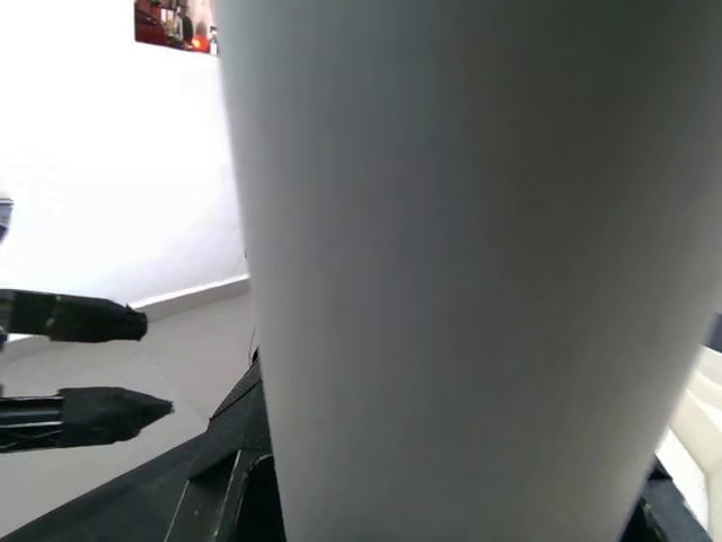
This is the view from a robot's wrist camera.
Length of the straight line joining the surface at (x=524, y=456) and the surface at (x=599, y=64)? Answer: About 4.6 centimetres
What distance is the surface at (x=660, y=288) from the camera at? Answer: About 5.3 centimetres
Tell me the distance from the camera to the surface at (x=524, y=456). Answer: About 5.5 centimetres
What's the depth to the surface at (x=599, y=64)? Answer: About 4.9 centimetres
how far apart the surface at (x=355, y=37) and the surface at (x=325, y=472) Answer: About 5.4 centimetres
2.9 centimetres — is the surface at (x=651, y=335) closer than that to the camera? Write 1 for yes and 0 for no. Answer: 0
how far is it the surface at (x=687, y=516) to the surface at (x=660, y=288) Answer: About 3.6 centimetres
